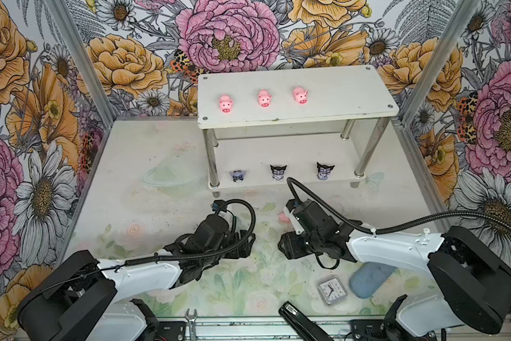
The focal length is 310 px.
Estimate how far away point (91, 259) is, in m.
0.473
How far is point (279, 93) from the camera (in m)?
0.801
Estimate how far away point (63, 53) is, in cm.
95.0
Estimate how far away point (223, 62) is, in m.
1.071
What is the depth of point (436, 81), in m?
1.096
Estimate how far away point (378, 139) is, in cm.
84.3
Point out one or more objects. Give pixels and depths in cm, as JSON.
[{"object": "black white kuromi toy", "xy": [278, 172], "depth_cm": 93.8}, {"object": "black stapler", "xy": [314, 337], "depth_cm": 70.6}, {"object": "small square white clock", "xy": [333, 291], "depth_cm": 80.6}]
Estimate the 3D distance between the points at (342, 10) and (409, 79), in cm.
40.9
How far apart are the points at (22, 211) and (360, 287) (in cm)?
88.2
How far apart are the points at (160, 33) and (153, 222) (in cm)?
59.2
